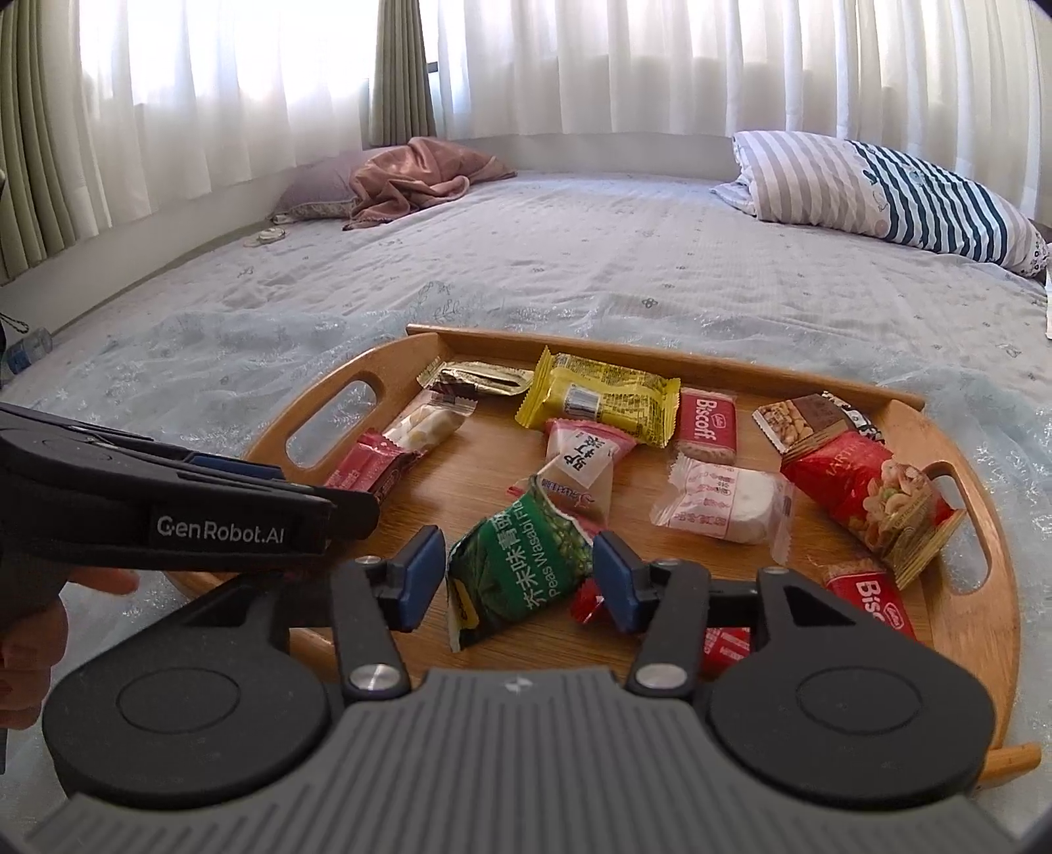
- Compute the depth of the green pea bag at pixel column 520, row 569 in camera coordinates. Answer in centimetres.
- 16.6 centimetres
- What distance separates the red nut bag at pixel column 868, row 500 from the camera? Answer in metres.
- 0.165 metres
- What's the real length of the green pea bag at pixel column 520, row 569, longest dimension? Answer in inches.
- 2.2 inches
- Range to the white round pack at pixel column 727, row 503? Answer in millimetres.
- 185 millimetres
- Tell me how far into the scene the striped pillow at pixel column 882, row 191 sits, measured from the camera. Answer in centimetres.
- 73.8 centimetres
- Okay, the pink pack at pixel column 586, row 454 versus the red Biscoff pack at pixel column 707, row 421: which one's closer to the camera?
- the pink pack
